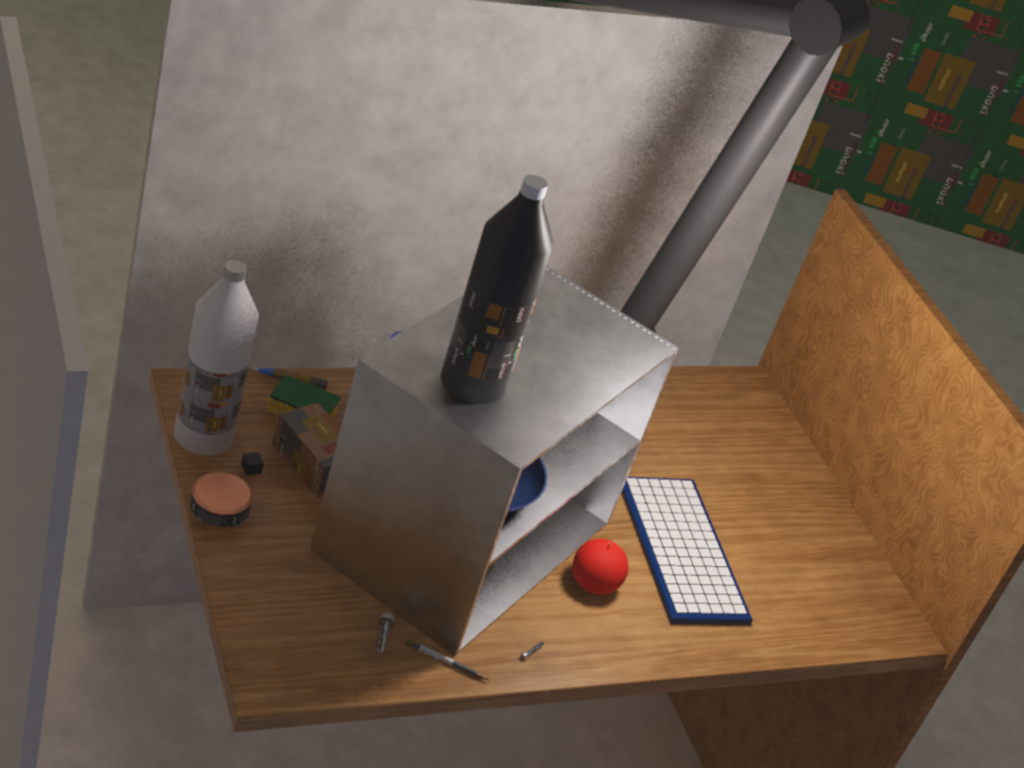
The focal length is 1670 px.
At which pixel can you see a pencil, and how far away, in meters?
(445, 659), 2.245 meters

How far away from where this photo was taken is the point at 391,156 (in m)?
2.66

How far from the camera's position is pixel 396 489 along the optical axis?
219.8 cm

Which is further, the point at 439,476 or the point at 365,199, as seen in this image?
the point at 365,199

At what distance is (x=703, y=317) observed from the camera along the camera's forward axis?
312.1cm

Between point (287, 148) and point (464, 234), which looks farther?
point (464, 234)

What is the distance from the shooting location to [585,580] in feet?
7.85

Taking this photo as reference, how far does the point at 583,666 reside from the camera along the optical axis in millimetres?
2311

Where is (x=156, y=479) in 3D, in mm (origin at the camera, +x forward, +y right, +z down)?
(2958, -629, 169)

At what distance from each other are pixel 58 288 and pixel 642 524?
1.11 m

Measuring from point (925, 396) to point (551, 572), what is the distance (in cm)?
64.5

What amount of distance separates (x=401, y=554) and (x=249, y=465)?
0.31 m

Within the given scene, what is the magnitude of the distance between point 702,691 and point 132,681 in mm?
1069

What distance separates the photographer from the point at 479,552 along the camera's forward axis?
2155 mm

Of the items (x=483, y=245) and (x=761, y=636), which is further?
(x=761, y=636)

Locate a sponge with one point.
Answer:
(300, 397)

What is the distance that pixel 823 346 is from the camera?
2821 mm

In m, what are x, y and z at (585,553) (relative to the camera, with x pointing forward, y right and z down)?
(2.396, 0.105, 0.243)

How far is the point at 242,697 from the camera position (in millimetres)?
2117
